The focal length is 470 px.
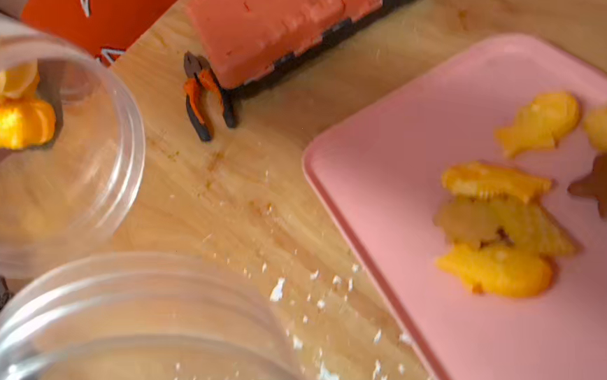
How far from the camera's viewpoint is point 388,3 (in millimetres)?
555

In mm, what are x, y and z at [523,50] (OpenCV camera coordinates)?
(180, -117, 494)

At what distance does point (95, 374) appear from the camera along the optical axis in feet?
0.298

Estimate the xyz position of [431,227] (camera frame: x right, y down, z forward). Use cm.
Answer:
(9.0, 2.5, 42.3)

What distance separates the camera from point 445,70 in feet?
1.651

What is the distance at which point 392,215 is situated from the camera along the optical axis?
1.438 feet

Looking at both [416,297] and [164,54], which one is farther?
[164,54]

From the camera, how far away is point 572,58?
1.560 ft

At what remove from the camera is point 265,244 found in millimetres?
455

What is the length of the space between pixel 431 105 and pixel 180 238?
0.865 ft

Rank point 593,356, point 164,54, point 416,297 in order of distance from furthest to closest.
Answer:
1. point 164,54
2. point 416,297
3. point 593,356

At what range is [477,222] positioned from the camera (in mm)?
401

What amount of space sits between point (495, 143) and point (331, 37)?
196 millimetres

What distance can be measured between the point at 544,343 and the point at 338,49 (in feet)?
1.082

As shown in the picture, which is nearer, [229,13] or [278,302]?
[278,302]

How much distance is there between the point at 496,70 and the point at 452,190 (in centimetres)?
13.7

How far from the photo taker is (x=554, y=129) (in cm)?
43.5

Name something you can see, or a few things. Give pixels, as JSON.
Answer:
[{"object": "empty jar", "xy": [140, 354]}]
